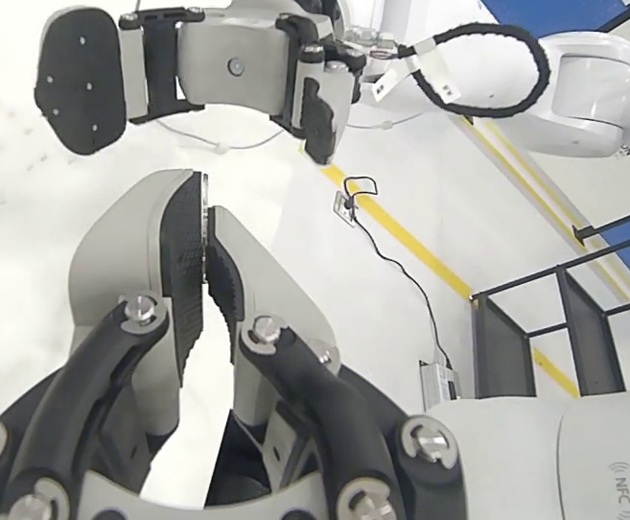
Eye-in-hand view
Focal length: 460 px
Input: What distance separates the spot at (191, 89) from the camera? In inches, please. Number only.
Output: 8.0
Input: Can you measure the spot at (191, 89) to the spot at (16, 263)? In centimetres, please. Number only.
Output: 17.7
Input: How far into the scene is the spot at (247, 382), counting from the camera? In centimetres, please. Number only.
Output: 9.3
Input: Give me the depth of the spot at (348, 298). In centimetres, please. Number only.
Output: 171.0
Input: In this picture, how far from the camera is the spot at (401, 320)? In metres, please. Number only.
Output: 1.895
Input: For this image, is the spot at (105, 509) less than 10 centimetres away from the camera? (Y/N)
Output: Y
